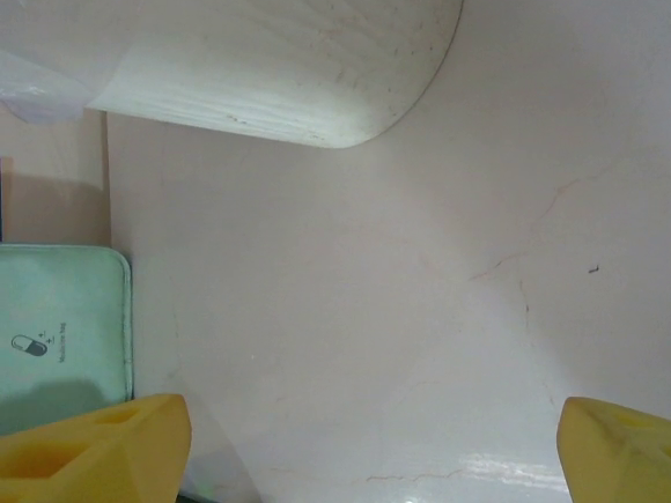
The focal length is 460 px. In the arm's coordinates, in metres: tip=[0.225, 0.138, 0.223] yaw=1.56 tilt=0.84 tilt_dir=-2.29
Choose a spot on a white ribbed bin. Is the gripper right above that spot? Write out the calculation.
White ribbed bin: pixel (319, 61)
Where the gripper would land: (613, 328)
Error right in the picture: about -0.129 m
Error up in the picture: about 0.153 m
Picture right, in the arm's axes = (cos(yaw), sin(yaw)) = (cos(1.56), sin(1.56)) = (0.011, 1.000)
Picture up, in the arm's axes = (-sin(yaw), cos(yaw)) = (-1.000, 0.011)
Move = error right * picture right + error up * picture up = -0.129 * (0.011, 1.000) + 0.153 * (-1.000, 0.011) = (-0.154, -0.127) m
Goal = tip + move = (0.225, 0.138) + (-0.154, -0.127) = (0.071, 0.011) m
Length of the move = sqrt((-0.154)^2 + (-0.127)^2) = 0.200 m
Lined up (within 0.02 m)? 0.200 >= 0.02, so no
